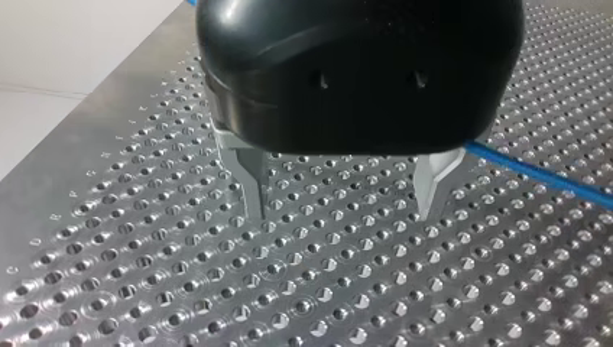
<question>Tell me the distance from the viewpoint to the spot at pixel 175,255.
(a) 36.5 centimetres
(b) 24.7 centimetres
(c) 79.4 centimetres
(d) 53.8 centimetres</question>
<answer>b</answer>
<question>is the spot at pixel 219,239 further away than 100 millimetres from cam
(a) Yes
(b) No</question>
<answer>a</answer>
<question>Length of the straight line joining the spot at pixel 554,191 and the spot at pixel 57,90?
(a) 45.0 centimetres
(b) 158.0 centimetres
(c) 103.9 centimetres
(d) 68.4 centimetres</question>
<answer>b</answer>
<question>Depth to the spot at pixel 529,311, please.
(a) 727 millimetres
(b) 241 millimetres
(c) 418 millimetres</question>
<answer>b</answer>
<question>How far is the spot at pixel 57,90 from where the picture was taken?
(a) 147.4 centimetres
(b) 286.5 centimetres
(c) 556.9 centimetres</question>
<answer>a</answer>
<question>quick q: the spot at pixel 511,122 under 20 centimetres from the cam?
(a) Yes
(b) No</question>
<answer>b</answer>
